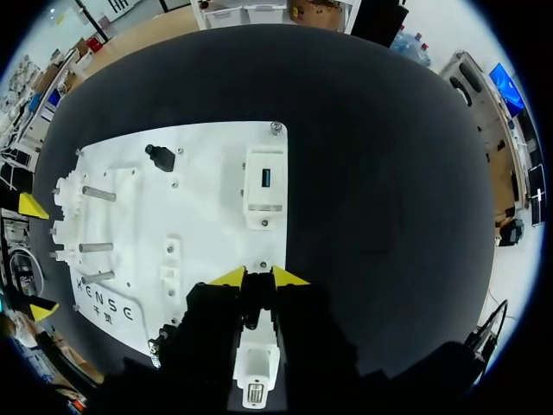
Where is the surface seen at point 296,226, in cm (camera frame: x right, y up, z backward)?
(2.3, -1.8, -13.6)

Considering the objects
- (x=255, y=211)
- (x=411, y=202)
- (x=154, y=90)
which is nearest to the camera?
(x=255, y=211)

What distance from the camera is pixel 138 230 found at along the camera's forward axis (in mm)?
134

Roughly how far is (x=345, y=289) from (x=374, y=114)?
0.170 metres

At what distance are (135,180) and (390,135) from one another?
0.256m

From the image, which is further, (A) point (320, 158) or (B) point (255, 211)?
(A) point (320, 158)

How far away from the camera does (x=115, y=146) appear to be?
150 mm

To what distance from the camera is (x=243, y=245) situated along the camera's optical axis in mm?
130

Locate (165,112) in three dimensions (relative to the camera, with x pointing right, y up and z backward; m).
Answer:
(-0.109, 0.096, -0.158)

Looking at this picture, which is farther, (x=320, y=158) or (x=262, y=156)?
(x=320, y=158)

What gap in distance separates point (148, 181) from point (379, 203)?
206 millimetres

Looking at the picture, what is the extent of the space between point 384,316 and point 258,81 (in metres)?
0.262

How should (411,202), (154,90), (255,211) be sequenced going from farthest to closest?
(154,90), (411,202), (255,211)

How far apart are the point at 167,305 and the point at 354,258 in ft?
0.538

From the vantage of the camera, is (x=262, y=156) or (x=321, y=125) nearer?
(x=262, y=156)

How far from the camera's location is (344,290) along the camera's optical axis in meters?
0.127

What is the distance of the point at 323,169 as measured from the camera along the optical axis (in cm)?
14.2

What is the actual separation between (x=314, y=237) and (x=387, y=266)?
0.076 metres

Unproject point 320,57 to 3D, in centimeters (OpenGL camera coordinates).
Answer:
(6.5, 17.8, -16.5)

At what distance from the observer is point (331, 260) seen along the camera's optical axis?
13.1cm

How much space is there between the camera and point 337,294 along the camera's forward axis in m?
0.126

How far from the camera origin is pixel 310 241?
134 mm

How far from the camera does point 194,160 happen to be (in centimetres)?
14.2
